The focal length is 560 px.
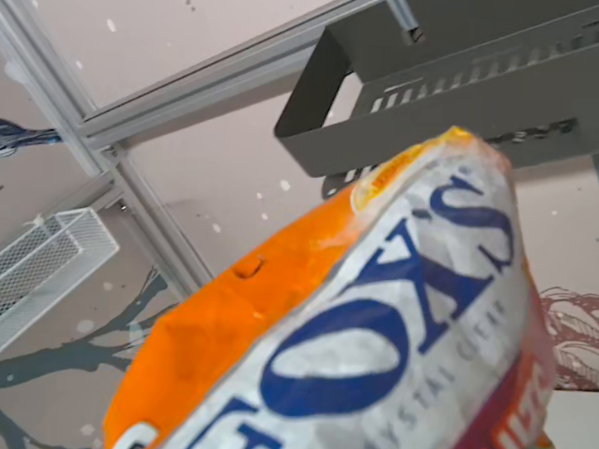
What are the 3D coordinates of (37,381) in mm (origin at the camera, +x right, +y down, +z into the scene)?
(-285, 165, 685)

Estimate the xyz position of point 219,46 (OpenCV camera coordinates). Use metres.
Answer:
(-0.075, -0.167, 0.576)

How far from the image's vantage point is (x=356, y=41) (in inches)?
16.88

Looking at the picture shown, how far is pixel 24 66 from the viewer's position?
0.70 meters

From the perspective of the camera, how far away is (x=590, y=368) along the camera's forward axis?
0.54 m

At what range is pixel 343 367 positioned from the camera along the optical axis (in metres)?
0.07

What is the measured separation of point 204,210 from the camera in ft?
2.44

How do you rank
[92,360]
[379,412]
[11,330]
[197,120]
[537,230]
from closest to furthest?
[379,412] → [537,230] → [11,330] → [197,120] → [92,360]

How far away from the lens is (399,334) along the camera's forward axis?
74 millimetres

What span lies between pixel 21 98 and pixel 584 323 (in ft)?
2.19

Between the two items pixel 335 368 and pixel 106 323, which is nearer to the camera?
pixel 335 368

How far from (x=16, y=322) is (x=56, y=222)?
116mm

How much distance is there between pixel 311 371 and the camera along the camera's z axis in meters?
0.07

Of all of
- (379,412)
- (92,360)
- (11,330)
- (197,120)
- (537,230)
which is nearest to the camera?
(379,412)

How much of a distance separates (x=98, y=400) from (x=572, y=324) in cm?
56.0

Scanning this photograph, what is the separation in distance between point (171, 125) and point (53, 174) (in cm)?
15.4

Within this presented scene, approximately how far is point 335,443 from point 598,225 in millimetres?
477

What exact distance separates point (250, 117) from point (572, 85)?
1.347 feet

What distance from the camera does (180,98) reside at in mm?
587

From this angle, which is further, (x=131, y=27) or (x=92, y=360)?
(x=92, y=360)

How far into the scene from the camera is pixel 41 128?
2.344 feet

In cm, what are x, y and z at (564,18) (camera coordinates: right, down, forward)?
(17.6, -12.7, 34.3)
